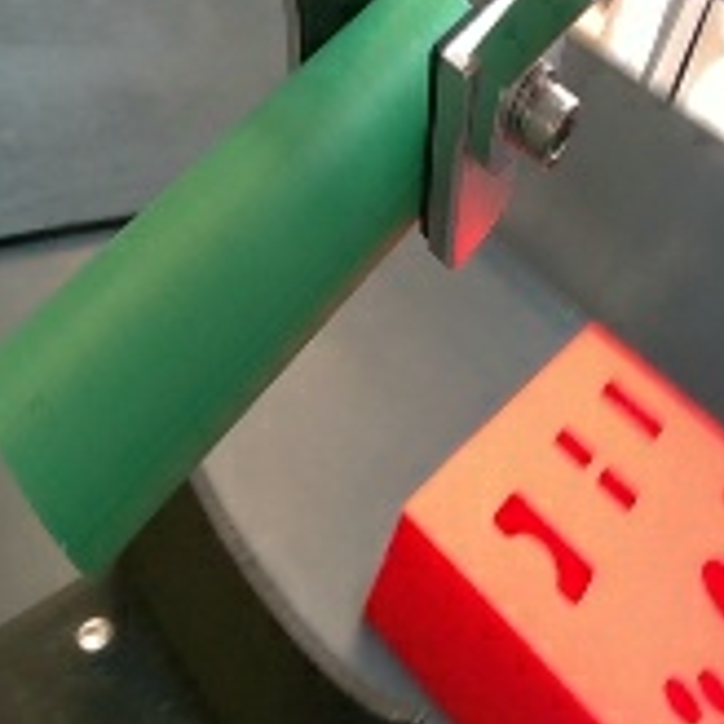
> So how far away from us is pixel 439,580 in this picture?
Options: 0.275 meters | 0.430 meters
0.275 meters
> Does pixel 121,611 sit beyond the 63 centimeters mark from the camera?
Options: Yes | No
No
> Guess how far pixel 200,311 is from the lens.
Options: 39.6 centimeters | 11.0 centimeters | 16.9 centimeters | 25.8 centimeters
11.0 centimeters
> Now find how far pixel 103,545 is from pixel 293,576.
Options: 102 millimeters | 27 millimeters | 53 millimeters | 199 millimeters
199 millimeters
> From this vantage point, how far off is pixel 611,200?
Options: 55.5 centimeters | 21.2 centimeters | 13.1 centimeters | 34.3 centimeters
55.5 centimeters
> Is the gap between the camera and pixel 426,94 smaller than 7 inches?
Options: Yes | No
Yes
